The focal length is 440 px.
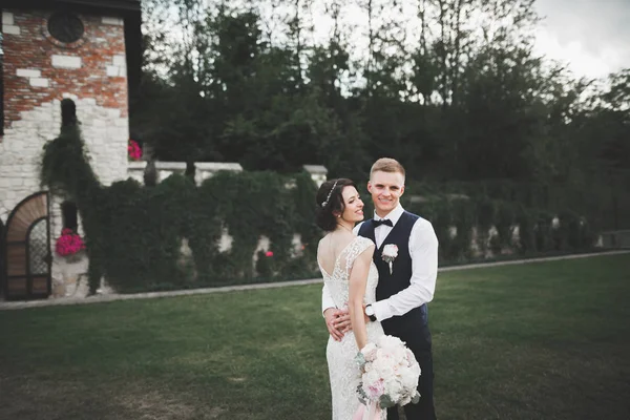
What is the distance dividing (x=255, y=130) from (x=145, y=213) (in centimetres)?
677

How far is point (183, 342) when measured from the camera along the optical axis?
665 cm

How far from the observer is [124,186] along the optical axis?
11.9 meters

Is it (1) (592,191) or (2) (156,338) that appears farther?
(1) (592,191)

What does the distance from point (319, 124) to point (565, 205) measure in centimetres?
1244

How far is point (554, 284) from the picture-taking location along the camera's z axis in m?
10.7

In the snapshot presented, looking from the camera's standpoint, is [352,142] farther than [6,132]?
Yes

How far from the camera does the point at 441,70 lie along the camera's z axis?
73.3 feet

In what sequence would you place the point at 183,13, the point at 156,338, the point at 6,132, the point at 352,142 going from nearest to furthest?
the point at 156,338 < the point at 6,132 < the point at 352,142 < the point at 183,13

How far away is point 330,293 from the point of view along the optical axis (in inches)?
124

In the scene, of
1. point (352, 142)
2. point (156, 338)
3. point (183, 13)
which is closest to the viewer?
point (156, 338)

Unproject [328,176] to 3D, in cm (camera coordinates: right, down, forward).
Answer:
(54, -137, 1822)

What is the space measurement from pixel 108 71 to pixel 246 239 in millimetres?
5955

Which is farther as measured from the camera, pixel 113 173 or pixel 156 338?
pixel 113 173

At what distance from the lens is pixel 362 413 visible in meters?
2.75

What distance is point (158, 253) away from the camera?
12.1 meters

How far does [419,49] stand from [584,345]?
19.7m

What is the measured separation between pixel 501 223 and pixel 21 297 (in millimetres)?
16411

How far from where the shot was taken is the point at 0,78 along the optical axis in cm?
1180

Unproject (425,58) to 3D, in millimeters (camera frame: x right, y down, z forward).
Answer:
(5548, -7598, 21984)

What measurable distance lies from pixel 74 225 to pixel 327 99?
1252cm

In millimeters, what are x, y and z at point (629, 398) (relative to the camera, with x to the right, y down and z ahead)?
(3050, 1828, 4258)

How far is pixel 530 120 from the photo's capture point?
791 inches
